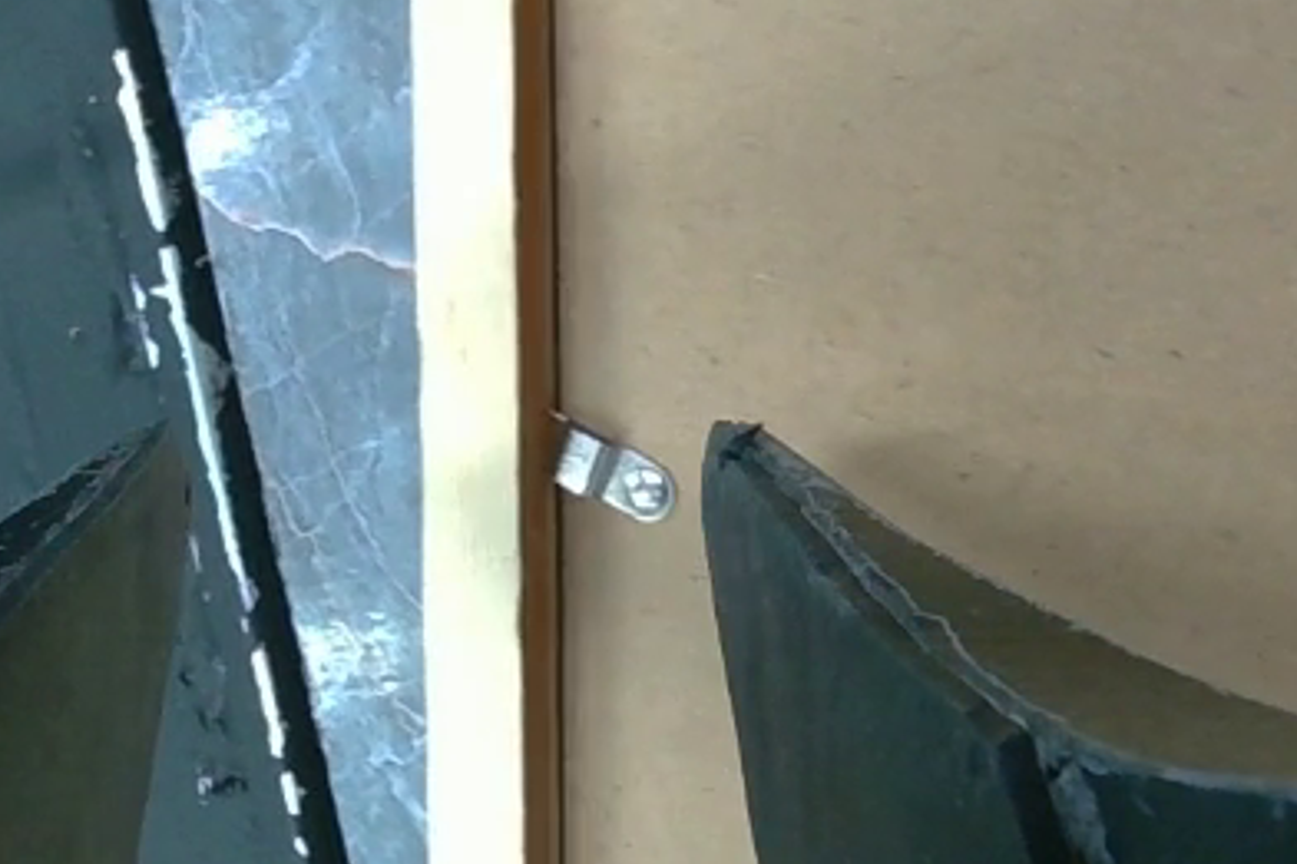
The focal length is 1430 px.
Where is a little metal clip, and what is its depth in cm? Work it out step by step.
Position in the image: (610, 471)
Edges: (559, 451), (673, 505)
Apparent span = √((673 − 559)² + (505 − 451)²) = 126 px
True span ≈ 1.7 cm
Distance = focal length × true span / apparent span = 1430 × 1.7 / 126 = 19.3 cm
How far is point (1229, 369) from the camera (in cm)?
15.4
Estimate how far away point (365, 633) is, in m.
0.219
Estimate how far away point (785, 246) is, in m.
0.179
